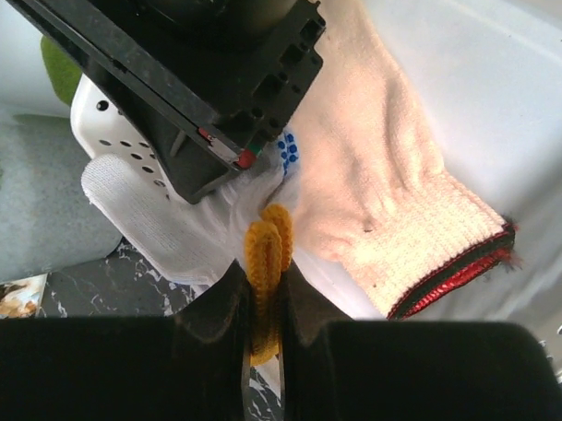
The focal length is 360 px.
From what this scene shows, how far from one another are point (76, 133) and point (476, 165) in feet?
0.799

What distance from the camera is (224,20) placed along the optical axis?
93 millimetres

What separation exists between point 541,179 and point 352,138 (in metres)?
0.092

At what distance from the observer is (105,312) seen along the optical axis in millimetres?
369

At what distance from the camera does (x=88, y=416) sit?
2.8 centimetres

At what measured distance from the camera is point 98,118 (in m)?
0.240

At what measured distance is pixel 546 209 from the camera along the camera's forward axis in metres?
0.178

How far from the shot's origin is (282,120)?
11.7 centimetres

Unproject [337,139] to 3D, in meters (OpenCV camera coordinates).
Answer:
(0.031, -0.039, 0.199)

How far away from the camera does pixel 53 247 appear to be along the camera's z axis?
0.286 meters

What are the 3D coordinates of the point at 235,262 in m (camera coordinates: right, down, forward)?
(-0.016, 0.018, 0.128)

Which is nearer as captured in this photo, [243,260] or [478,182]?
[243,260]

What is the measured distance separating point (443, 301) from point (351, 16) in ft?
0.542

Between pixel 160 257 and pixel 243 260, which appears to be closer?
pixel 243 260

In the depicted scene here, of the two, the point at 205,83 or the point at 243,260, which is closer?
the point at 205,83

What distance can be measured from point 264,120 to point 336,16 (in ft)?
0.408

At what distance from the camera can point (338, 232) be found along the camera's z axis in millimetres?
201

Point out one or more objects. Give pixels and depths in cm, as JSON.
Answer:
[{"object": "pale glove", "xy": [376, 165], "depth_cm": 18.9}]
